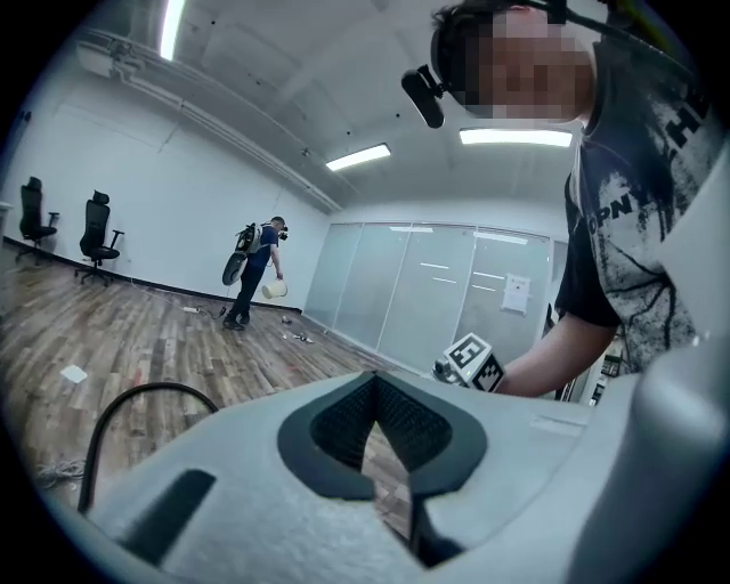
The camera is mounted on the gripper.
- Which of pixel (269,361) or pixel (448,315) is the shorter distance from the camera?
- Looks like pixel (269,361).
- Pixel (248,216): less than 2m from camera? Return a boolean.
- false
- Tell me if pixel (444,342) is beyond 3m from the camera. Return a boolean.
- false
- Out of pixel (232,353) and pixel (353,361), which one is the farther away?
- Pixel (353,361), I'd say.
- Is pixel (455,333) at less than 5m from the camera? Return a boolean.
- true
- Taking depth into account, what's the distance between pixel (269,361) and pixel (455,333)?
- Roughly 2.28m.
